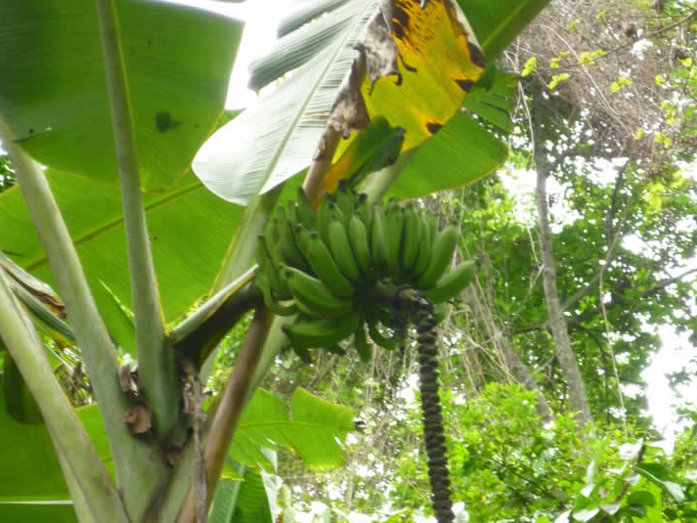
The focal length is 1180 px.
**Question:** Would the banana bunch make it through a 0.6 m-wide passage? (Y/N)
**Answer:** Y.

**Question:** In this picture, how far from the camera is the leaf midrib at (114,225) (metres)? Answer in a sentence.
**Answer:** That's 2.63 m.

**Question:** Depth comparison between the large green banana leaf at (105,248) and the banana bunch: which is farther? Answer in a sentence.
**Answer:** The large green banana leaf is farther.

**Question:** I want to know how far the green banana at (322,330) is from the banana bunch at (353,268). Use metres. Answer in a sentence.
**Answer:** The distance is about 0.12 m.

